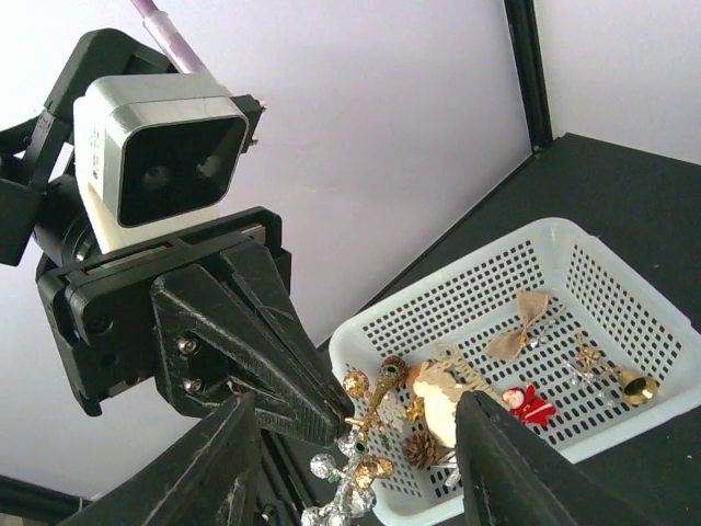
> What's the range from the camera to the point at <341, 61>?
Maybe 56.2 cm.
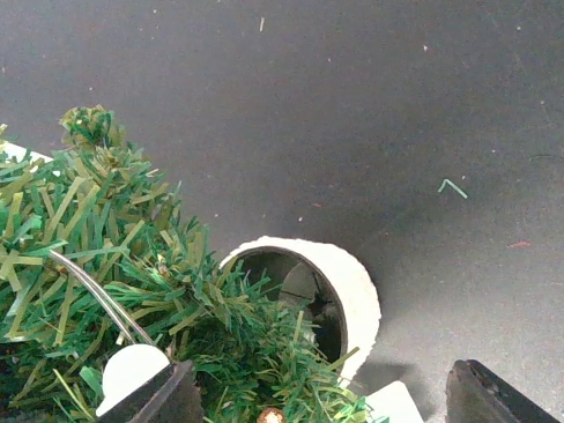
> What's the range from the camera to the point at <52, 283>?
Maybe 12.5 cm.
